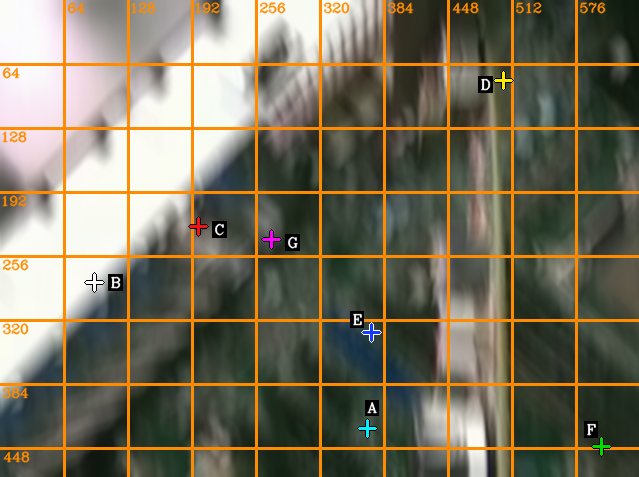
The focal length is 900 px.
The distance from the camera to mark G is 41 cm.
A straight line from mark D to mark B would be 23 cm long.
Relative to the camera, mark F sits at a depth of 39 cm.
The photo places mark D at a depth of 41 cm.
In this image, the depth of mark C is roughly 31 cm.
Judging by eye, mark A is 40 cm from the camera.
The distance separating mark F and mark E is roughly 12 cm.
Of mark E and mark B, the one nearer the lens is mark B.
